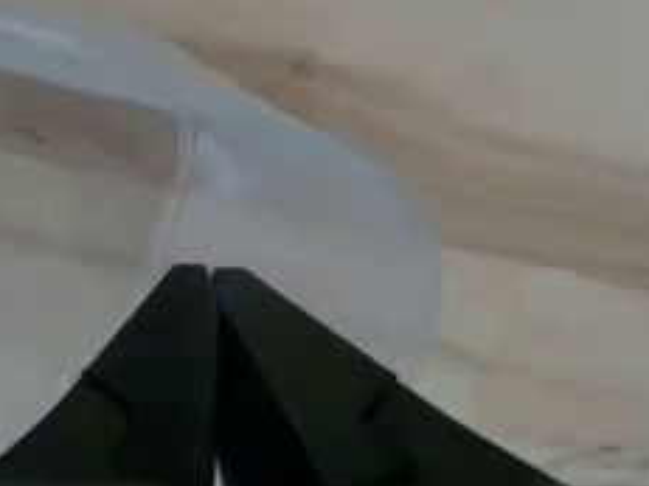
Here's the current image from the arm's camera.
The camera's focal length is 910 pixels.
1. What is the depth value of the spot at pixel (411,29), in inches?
About 7.1 inches.
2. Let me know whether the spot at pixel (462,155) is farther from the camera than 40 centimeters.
nope
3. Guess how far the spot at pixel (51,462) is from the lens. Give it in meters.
The camera is 0.061 meters from the spot at pixel (51,462).
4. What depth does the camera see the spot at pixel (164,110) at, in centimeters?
Estimated at 17.0 centimeters.
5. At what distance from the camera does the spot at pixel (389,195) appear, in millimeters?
Estimated at 193 millimeters.
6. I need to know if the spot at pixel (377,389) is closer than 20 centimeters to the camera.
yep
